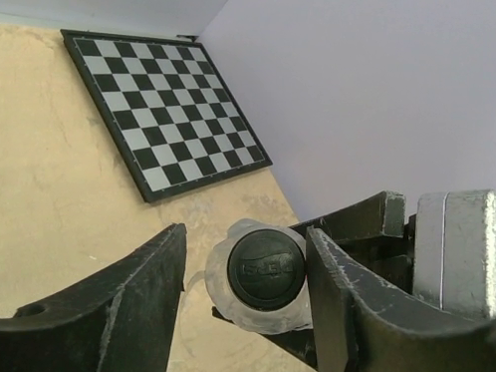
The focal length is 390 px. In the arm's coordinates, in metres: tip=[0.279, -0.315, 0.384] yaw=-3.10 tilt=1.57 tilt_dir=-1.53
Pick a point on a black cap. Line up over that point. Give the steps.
Black cap: at (265, 269)
Where the gripper would land: (244, 234)
Gap right in the image ~ 0.007 m
Gap up in the image ~ -0.014 m
Image right, in the arm's axes = (cos(yaw), sin(yaw)) = (cos(-3.10), sin(-3.10)) = (-0.999, -0.042)
Image up, in the arm's axes = (-sin(yaw), cos(yaw)) = (0.042, -0.999)
Move = gap right * image right + gap up * image up = 0.007 * (-0.999, -0.042) + (-0.014) * (0.042, -0.999) = (-0.008, 0.014) m
Goal = tip + move = (0.279, -0.315) + (-0.008, 0.014) = (0.271, -0.301) m
Length of the move = sqrt((-0.008)**2 + 0.014**2) = 0.016 m
Lined up already (within 0.02 m)? 0.016 < 0.02, so yes
